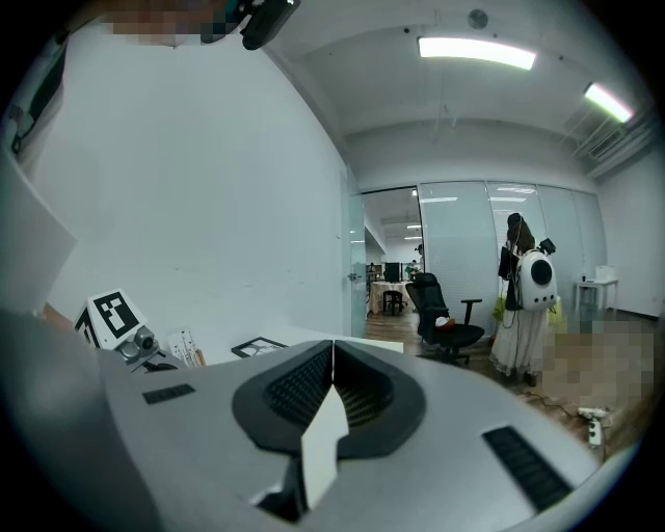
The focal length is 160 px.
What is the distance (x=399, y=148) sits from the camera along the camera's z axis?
2.069 meters

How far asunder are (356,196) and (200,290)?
6.958ft

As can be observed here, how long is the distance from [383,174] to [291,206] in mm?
1964

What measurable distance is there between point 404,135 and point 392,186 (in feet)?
3.251

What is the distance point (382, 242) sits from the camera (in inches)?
147.37

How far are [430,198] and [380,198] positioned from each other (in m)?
0.829

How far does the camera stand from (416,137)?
76.71 inches

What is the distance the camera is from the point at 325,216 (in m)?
1.331

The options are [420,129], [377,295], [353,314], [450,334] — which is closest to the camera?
[450,334]

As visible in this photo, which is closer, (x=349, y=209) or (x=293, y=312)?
(x=293, y=312)

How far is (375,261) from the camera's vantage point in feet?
12.573

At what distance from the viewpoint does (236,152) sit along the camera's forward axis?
20.41 inches

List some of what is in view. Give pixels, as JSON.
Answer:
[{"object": "white sheet", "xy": [323, 436]}]

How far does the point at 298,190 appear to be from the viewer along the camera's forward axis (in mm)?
960

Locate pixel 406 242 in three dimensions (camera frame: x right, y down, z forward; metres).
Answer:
(1.708, -0.510, 3.505)

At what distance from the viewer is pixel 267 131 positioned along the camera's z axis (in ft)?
2.185

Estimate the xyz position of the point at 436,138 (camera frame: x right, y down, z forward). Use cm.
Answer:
(162.2, -199.3, 182.5)

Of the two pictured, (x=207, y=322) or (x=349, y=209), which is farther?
(x=349, y=209)
